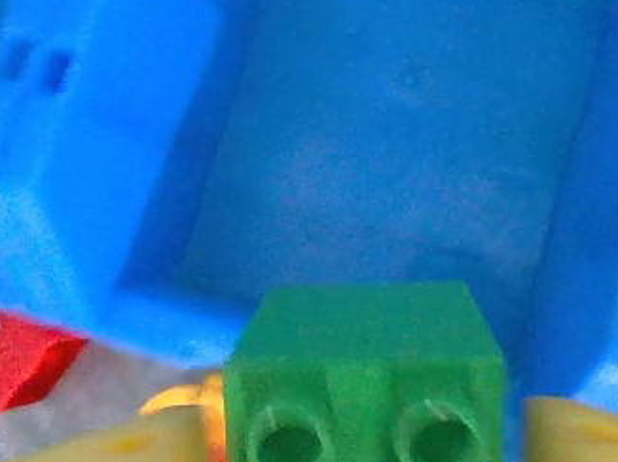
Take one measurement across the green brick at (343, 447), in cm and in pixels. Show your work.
Physical size ~ 2.9 cm
Endpoints: (228, 447), (501, 447)
Size in pixels = 501 - 228 = 273 px
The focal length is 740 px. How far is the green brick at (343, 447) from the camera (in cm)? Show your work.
Depth = focal length * physical size / size in pixels = 740 * 2.9 / 273 = 7.9 cm
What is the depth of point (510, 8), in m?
0.280
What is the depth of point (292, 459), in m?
0.078
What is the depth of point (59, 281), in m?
0.200
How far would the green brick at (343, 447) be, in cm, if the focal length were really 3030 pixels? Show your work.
Depth = focal length * physical size / size in pixels = 3030 * 2.9 / 273 = 32.2 cm
